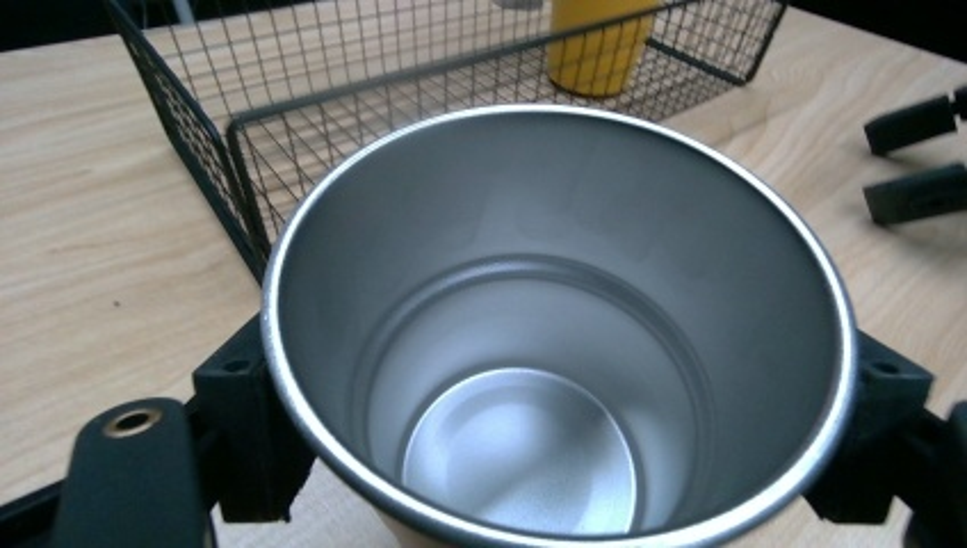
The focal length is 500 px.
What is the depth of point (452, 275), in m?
0.105
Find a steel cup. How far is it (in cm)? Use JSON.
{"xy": [559, 332], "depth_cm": 12.4}
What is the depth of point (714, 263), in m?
0.083
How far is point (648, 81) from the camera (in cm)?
36.7
